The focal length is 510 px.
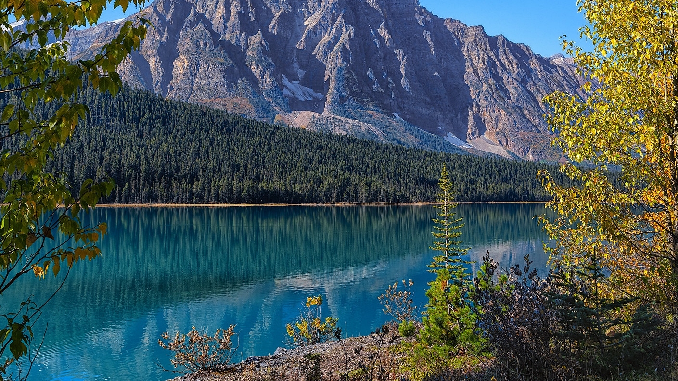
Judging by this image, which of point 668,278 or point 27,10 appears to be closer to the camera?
point 27,10

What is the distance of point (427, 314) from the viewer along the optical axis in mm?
13820

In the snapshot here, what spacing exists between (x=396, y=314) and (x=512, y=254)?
4284cm

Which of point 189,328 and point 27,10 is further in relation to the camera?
point 189,328

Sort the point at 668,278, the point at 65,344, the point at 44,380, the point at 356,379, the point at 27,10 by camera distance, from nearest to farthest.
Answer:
1. the point at 27,10
2. the point at 356,379
3. the point at 668,278
4. the point at 44,380
5. the point at 65,344

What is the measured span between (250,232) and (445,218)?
5457cm

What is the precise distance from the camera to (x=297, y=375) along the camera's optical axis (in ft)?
33.1

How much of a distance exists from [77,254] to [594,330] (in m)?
7.06

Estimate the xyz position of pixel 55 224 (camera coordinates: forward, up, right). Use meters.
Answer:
(3.12, -0.22, -1.81)

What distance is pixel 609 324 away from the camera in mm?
7575

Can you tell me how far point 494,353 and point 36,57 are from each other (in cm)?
841

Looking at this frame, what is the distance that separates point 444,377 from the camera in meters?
7.52

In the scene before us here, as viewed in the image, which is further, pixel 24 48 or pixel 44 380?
pixel 44 380

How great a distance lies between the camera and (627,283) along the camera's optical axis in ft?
35.8

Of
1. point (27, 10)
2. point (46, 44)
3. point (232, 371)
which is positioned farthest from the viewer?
point (232, 371)

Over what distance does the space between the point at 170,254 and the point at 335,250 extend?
17.4 metres

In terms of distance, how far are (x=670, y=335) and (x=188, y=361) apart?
37.7ft

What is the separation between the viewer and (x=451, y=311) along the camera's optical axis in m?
11.6

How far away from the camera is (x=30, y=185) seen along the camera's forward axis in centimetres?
325

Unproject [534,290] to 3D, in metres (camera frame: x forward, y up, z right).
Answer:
(8.04, -1.45, 2.85)

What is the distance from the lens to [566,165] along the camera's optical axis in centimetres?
1154

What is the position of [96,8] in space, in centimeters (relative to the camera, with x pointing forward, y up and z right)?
(312, 118, -158)

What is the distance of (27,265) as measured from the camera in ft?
11.1
